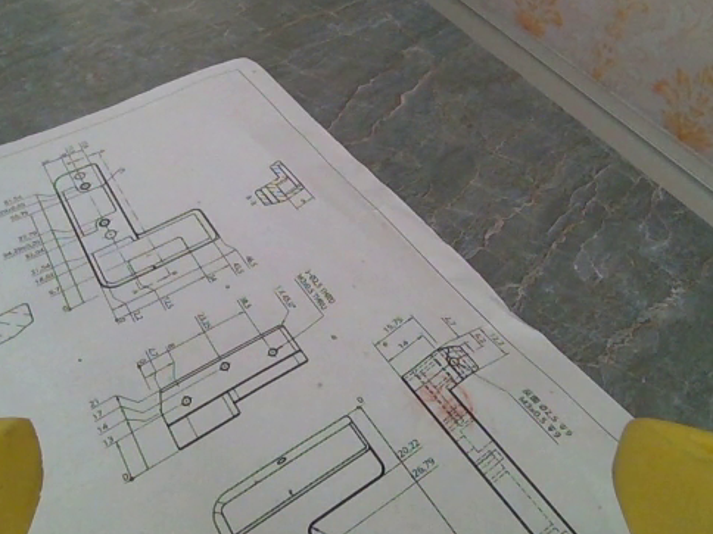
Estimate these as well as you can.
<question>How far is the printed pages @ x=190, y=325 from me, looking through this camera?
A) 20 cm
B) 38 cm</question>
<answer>A) 20 cm</answer>
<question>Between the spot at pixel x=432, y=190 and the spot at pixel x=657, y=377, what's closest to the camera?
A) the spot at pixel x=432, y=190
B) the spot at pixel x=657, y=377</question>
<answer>B) the spot at pixel x=657, y=377</answer>
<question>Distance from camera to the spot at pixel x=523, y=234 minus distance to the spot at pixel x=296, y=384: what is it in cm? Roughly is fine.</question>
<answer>4 cm</answer>
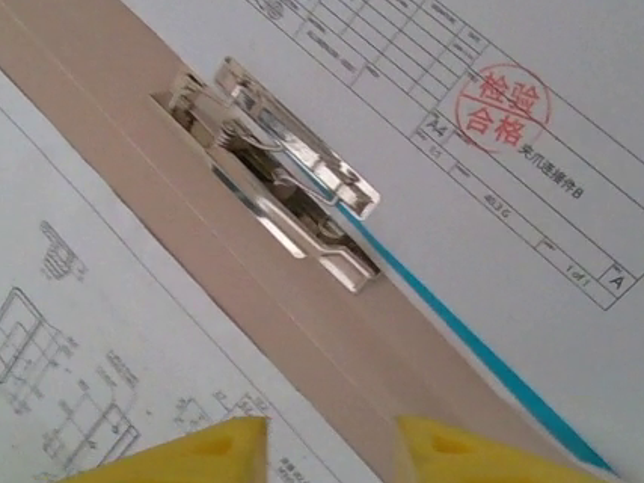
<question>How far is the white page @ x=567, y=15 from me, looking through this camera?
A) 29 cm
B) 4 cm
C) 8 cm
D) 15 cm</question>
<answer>D) 15 cm</answer>
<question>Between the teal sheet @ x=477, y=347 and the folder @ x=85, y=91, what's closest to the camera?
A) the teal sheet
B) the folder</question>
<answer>A) the teal sheet</answer>
